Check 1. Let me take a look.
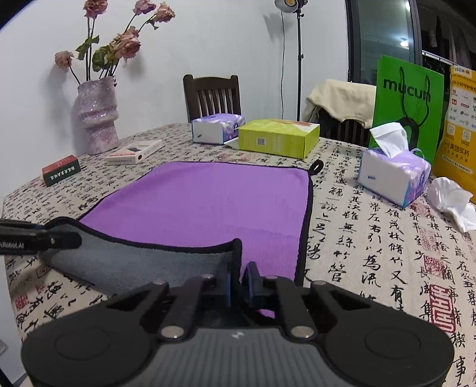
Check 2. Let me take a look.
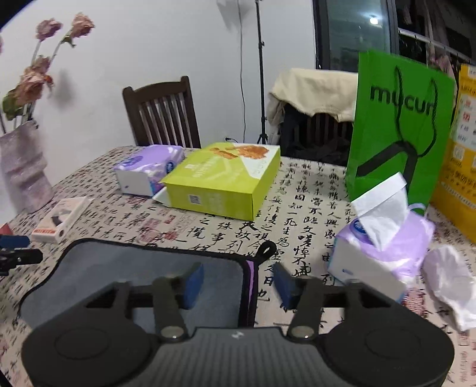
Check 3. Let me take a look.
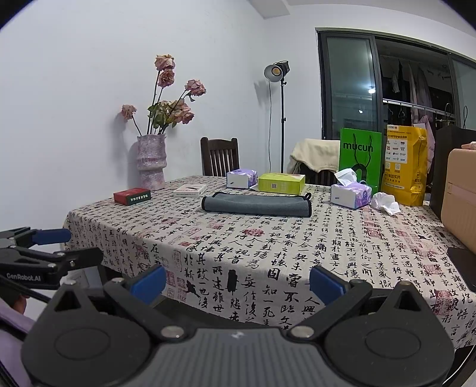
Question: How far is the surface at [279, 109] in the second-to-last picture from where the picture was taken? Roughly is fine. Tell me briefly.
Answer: Its depth is about 1.08 metres.

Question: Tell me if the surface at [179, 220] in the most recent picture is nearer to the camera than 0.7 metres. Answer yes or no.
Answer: Yes

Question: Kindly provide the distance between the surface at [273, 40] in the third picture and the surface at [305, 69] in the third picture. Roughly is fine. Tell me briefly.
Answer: Close to 0.53 metres.

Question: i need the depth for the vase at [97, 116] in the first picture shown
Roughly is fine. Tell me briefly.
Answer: Approximately 0.52 metres.

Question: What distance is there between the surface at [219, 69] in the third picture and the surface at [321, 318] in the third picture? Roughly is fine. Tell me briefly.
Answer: They're about 1.69 metres apart.

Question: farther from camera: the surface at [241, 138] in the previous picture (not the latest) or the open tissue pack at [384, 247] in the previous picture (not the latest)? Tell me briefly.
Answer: Farther: the surface at [241, 138] in the previous picture (not the latest)

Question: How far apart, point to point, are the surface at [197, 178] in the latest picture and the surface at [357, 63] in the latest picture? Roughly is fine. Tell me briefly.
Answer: Estimated: 2.16 metres.

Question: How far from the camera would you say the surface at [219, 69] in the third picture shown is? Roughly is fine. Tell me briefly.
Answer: The camera is 1.35 metres from the surface at [219, 69] in the third picture shown.

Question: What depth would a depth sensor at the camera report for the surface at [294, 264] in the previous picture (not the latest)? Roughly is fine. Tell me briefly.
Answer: Approximately 0.27 metres.

